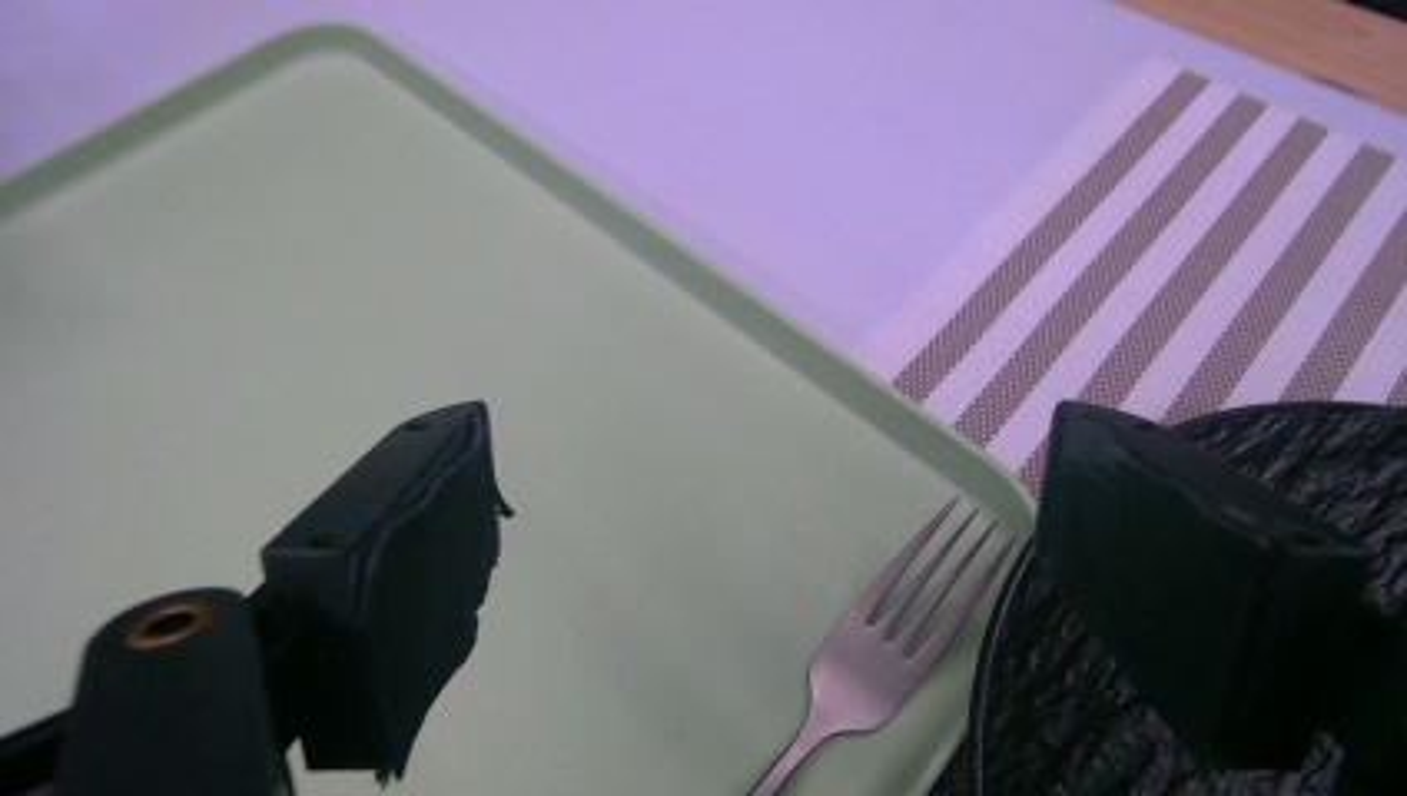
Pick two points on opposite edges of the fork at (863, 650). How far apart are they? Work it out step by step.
Physical size ≈ 2.4 cm
Endpoints: (833, 627), (915, 689)
Apparent size = √((915 − 833)² + (689 − 627)²) = 103 px
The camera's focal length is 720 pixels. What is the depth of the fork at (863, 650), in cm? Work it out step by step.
Distance from the camera = focal length × physical size ÷ apparent size = 720 × 2.4 ÷ 103 = 16.8 cm
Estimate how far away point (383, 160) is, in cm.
28.7
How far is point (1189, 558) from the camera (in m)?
0.070
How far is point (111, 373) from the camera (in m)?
0.239
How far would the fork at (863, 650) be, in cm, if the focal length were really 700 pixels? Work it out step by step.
Distance from the camera = focal length × physical size ÷ apparent size = 700 × 2.4 ÷ 103 = 16.3 cm
